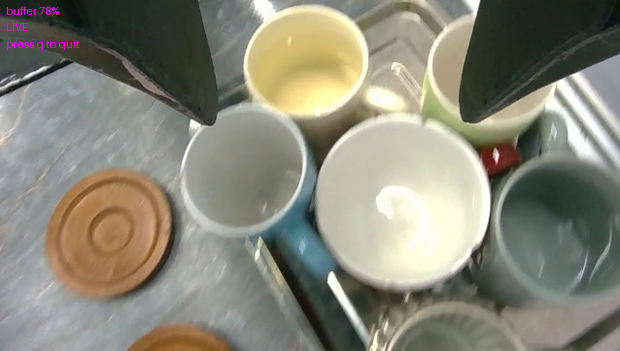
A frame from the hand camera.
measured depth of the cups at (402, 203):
32 cm
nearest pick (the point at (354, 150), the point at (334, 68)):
The point at (354, 150)
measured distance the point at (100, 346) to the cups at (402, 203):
27 cm
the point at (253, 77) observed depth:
31 cm
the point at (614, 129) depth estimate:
39 cm
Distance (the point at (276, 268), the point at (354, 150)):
12 cm
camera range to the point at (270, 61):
34 cm
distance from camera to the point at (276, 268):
34 cm
